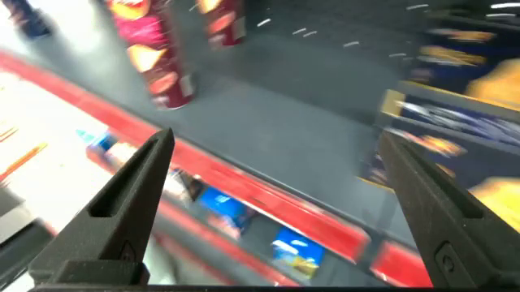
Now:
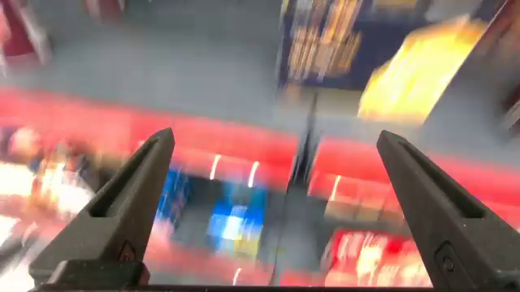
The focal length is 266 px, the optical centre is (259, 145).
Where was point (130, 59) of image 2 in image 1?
[236, 97]
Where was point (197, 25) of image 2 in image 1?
[298, 63]
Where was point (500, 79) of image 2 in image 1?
out of view
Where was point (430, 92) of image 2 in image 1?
out of view
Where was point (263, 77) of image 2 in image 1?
[353, 139]
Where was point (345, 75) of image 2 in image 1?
hidden
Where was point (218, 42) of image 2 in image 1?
[315, 88]
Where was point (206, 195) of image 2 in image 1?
hidden
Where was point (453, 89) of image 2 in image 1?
out of view
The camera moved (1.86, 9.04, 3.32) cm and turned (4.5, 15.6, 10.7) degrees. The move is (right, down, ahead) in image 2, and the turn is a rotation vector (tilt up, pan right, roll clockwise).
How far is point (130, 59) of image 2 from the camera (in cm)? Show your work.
Match in image 1: (236, 97)
Lens distortion: small
With the camera's turn undone = (236, 97) rotated by (-4.5, -15.6, -10.7) degrees = (153, 128)
Parallax in y = 128 - 59 = 69 px
Pixels from centre = 128 - 145 = -17 px
Depth = (focal length × move down - pixels from centre × move ahead) / parallax = (266 × 9.04 - (-17) × 3.32) / 69 = (2404.64 - (-56.44)) / 69 = 2461.08 / 69 = 35.7 cm
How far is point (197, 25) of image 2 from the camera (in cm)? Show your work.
Match in image 1: (298, 63)
Lens distortion: small
With the camera's turn undone = (298, 63) rotated by (-4.5, -15.6, -10.7) degrees = (212, 86)
Parallax in y = 86 - 25 = 61 px
Pixels from centre = 86 - 145 = -59 px
Depth = (focal length × move down - pixels from centre × move ahead) / parallax = (266 × 9.04 - (-59) × 3.32) / 61 = (2404.64 - (-195.88)) / 61 = 2600.52 / 61 = 42.6 cm
